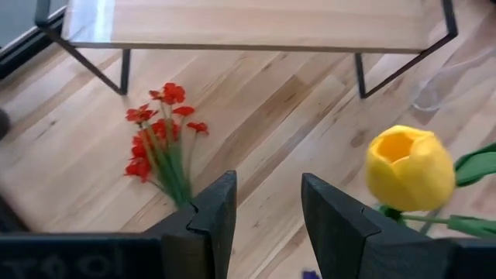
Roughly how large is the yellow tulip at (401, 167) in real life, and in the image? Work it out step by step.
True size: about 3.5 cm
Endpoints: (367, 169), (453, 166)
Size in the image = sqrt((453 - 367)^2 + (169 - 166)^2) = 86 px
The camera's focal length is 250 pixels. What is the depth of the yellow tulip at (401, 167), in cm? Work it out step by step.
Distance from the camera = focal length * true size / size in the image = 250 * 3.5 / 86 = 10.2 cm
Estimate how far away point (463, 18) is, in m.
0.47
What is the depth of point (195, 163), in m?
0.39
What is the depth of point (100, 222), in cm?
36.0
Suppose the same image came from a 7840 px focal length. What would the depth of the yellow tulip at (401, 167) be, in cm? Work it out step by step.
Distance from the camera = focal length * true size / size in the image = 7840 * 3.5 / 86 = 319.1 cm
